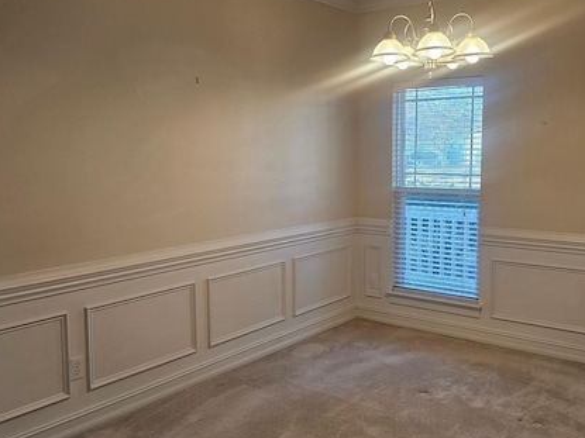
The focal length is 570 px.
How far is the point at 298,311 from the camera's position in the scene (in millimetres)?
4608

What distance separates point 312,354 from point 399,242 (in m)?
1.28

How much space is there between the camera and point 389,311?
5026mm

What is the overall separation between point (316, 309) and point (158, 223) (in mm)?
1778

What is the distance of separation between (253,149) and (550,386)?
8.34ft

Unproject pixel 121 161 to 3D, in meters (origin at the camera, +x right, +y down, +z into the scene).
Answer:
(-0.96, -0.33, 3.31)

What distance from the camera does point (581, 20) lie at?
384cm

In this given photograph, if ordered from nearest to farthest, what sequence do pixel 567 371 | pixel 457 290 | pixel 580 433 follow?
1. pixel 580 433
2. pixel 567 371
3. pixel 457 290

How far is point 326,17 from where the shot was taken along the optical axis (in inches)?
182

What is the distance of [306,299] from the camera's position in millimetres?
4695

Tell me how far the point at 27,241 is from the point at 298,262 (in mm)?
2138

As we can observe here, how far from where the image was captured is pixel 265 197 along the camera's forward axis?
4238 mm

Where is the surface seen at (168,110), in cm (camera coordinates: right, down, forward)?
(-75, -66, 351)

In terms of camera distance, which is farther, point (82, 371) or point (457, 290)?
point (457, 290)

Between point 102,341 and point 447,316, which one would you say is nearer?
point 102,341

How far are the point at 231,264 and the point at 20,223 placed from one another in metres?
1.46

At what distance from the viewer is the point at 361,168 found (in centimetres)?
508

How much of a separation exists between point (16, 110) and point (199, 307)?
164cm

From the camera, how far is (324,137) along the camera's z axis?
15.5 feet

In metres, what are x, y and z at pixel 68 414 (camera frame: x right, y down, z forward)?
(-1.19, 1.04, 3.18)

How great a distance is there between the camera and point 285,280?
447 cm

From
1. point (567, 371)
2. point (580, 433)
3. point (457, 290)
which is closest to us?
point (580, 433)
